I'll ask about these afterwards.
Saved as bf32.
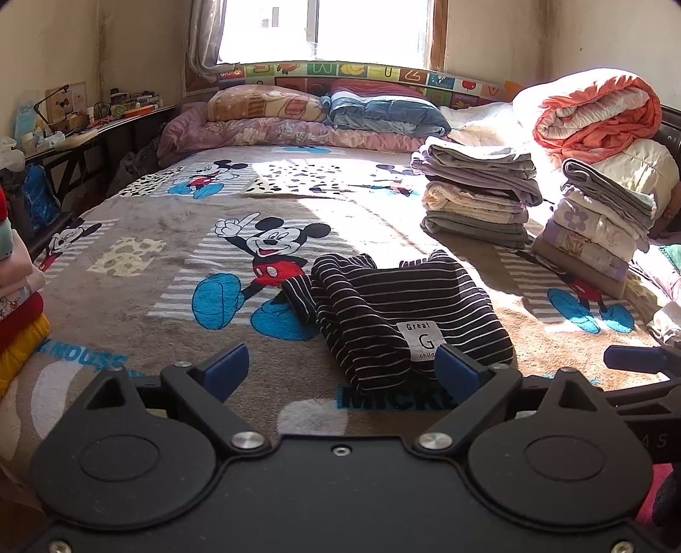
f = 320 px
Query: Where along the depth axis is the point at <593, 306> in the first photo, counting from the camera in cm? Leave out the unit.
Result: 47.1
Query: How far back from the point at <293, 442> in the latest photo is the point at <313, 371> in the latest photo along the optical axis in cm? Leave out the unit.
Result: 29.1
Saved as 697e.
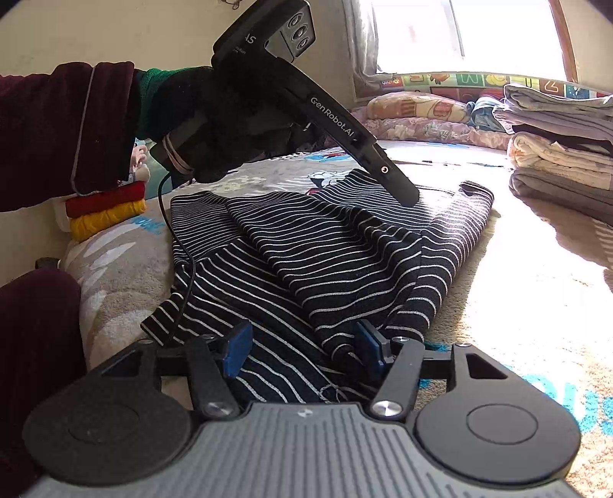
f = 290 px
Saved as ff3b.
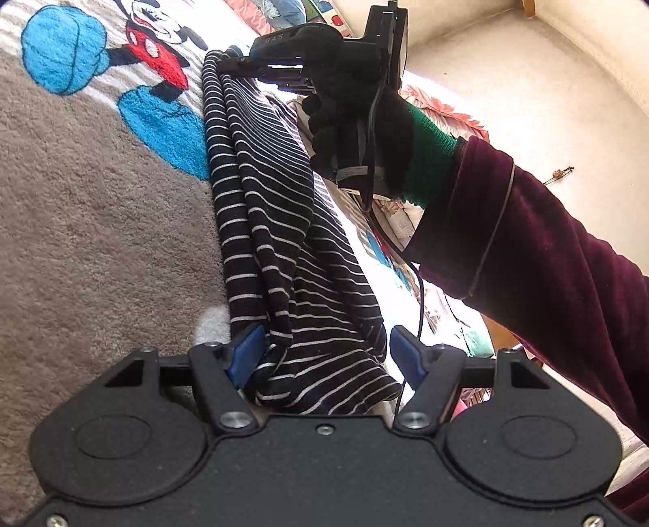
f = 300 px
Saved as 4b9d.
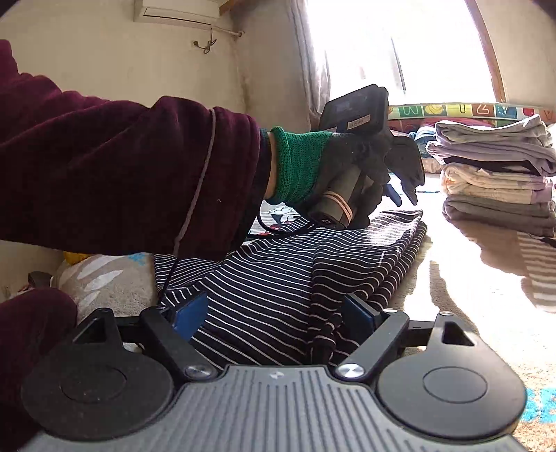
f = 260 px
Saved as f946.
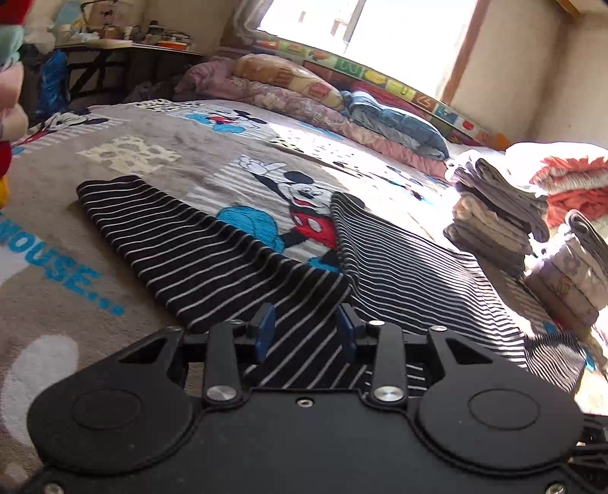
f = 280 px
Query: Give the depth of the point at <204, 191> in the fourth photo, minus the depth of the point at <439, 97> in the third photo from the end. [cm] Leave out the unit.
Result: -83.8
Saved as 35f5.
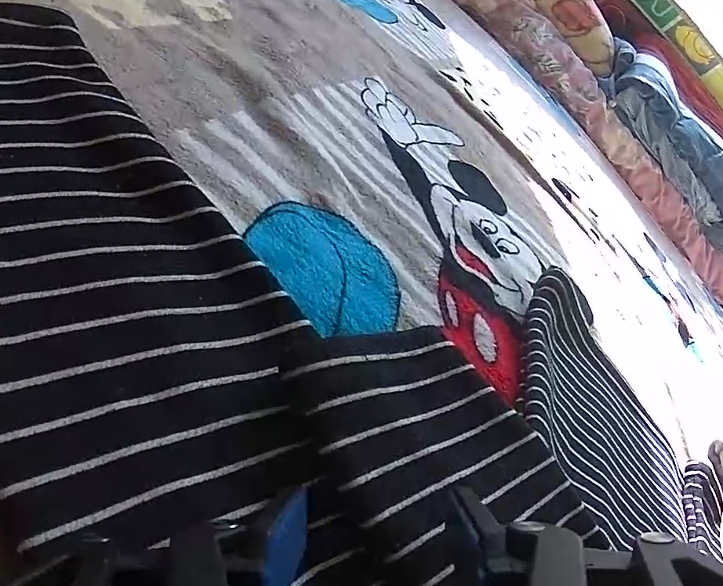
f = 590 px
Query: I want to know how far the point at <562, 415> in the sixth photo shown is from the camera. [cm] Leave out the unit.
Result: 28.6
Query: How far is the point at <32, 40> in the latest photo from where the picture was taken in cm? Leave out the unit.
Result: 18.9
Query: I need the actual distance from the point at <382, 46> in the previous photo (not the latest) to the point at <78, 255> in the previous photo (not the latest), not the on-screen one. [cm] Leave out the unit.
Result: 197.2
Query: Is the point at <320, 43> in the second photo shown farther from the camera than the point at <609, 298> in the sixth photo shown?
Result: yes
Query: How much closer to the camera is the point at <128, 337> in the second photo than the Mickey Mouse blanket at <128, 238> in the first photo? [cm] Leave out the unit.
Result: 39.0
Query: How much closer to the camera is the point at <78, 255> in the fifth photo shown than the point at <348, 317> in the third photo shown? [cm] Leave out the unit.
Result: 10.5
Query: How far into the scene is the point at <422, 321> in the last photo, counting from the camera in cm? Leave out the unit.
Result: 26.4
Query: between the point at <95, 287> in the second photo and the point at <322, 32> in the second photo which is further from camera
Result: point at <322, 32> in the second photo
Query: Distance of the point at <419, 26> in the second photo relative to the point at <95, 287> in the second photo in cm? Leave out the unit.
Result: 211.1
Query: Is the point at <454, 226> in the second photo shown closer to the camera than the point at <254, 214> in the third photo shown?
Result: no
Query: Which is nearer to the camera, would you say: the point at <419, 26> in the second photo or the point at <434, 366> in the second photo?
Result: point at <434, 366> in the second photo
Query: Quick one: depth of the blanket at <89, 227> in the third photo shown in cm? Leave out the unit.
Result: 9.6
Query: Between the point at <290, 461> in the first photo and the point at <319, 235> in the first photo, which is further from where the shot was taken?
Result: point at <319, 235> in the first photo
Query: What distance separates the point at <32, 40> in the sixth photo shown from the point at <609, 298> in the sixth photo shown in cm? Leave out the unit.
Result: 48.1
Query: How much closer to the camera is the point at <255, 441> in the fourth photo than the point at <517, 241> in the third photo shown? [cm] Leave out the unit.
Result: 15.6
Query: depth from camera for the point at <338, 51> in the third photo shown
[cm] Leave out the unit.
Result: 20.4
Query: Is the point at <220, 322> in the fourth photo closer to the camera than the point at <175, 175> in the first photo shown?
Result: yes
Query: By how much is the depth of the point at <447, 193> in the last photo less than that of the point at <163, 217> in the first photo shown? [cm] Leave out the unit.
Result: 28.8
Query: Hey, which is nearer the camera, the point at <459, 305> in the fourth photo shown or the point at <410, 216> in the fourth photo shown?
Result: point at <459, 305> in the fourth photo shown
